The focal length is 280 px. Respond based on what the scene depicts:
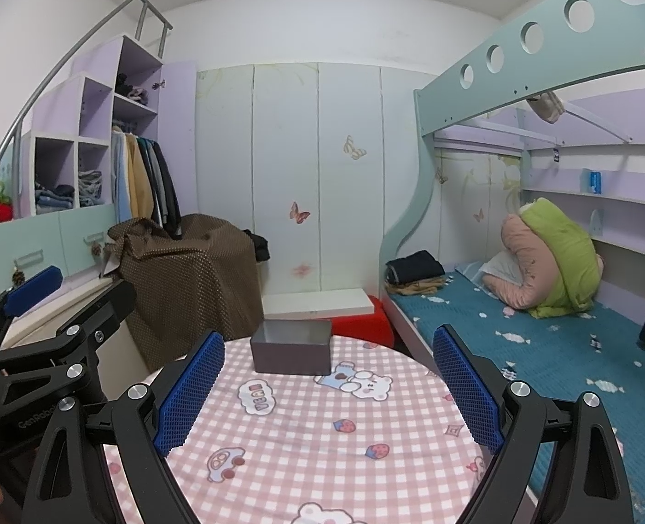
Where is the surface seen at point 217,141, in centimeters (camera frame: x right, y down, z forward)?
(-65.3, -74.8, 156.9)

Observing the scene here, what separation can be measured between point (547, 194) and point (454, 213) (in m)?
0.754

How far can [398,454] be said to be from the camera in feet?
0.978

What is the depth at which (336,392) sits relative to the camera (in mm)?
443

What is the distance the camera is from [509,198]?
1780mm

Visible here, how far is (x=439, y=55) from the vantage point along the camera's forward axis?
1.539 m

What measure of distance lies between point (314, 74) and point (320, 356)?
1.703 m

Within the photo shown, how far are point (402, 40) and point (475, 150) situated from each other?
3.119ft

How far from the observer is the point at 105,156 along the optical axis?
0.968 m

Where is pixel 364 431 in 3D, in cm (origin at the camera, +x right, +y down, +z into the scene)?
(5.9, 24.0, 34.9)

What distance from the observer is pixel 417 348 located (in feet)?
3.907

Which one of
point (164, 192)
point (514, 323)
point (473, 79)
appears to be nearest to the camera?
point (473, 79)

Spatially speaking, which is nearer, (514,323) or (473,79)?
(473,79)

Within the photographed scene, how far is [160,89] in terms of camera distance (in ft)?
4.406

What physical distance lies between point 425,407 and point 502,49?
3.805 feet

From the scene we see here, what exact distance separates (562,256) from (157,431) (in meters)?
1.597

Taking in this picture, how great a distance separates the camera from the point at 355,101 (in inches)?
62.11

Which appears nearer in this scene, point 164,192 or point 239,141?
point 164,192

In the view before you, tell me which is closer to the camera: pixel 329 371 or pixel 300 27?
pixel 329 371

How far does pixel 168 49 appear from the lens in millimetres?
1349

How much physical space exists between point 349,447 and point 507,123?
225.6 centimetres

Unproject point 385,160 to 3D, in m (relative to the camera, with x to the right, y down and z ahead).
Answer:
(0.394, -0.634, 1.681)

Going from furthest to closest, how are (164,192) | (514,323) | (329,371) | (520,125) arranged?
(520,125), (164,192), (514,323), (329,371)
